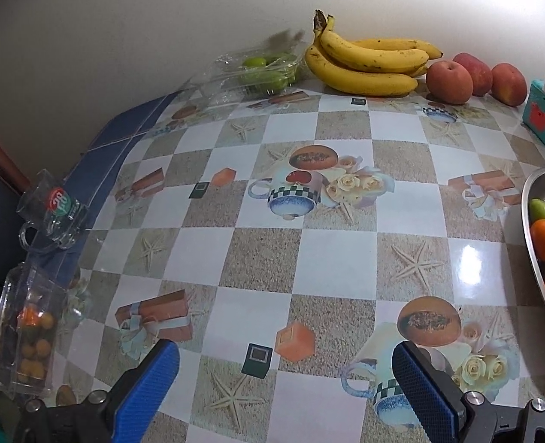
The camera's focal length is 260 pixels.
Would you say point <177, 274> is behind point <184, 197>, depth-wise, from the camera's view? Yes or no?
no
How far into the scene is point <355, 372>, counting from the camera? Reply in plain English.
The z-distance from the camera to point <355, 372> is 15.6 cm.
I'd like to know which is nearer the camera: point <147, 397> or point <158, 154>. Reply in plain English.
Measured from the camera, the closer of point <147, 397> and point <158, 154> is point <147, 397>.
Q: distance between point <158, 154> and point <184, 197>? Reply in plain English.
Straight-line distance, point <158, 154> to point <184, 197>: 12.6 cm.
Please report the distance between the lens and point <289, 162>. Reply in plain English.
From the look of it, point <289, 162> is 29.4 cm from the camera.
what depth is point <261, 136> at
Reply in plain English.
The distance between the lens and point <261, 136> is 33.4 cm.
